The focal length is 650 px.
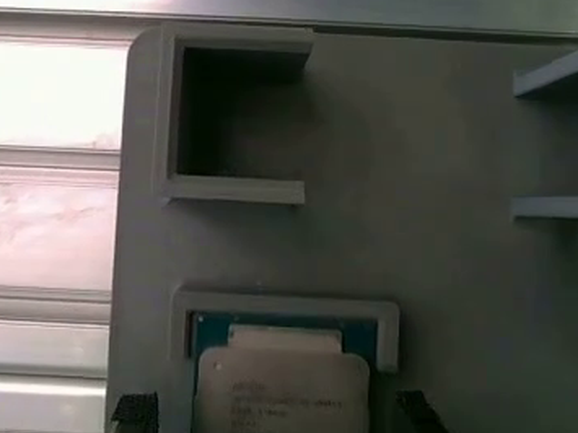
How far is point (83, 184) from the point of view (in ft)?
0.595

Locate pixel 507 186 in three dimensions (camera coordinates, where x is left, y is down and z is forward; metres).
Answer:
(-0.060, -0.009, 0.183)

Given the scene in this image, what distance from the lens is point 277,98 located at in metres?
0.177

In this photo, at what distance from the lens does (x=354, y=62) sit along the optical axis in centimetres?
17.9

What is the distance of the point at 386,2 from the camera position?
186mm

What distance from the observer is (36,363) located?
0.181 m

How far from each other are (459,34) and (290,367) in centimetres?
10.6

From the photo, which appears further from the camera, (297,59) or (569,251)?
(569,251)

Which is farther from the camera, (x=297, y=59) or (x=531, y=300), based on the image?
(x=531, y=300)

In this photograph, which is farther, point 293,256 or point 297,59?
point 293,256

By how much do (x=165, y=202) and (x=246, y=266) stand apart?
0.092 feet

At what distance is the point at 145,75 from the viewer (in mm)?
174

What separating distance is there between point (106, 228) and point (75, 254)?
0.011 meters

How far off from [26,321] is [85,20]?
0.088 meters

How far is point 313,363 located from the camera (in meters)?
0.165

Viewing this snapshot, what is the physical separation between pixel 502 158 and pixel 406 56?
39 millimetres

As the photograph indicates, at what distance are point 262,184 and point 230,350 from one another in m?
0.048

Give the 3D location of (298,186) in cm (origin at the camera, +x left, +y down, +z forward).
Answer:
(-0.2, -0.7, 14.0)

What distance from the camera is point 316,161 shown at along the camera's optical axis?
178 millimetres

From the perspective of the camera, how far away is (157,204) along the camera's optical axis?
0.175 m

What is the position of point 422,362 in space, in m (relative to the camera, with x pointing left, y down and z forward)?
(-0.036, 0.039, 0.182)
